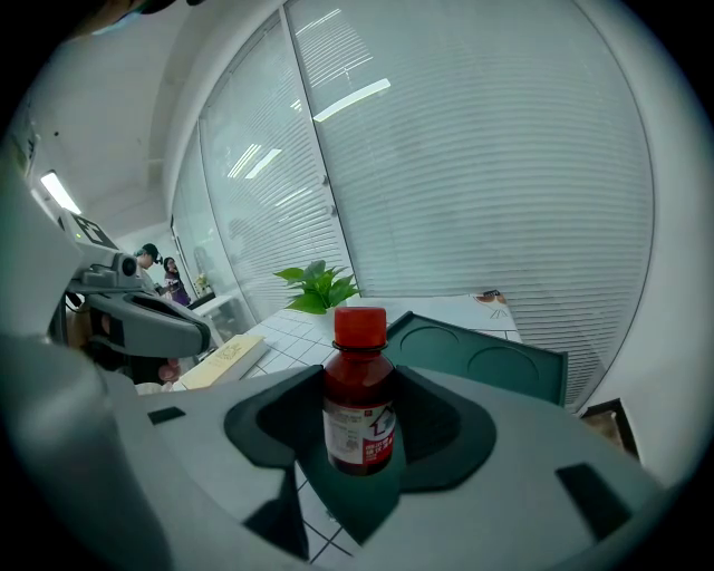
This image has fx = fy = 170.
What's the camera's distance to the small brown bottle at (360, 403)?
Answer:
I'd estimate 3.5 in.
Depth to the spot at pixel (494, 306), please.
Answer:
Looks like 13.7 in.
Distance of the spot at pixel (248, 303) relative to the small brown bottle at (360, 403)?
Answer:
It comes to 56.8 in.
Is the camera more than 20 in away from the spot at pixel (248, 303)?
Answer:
yes
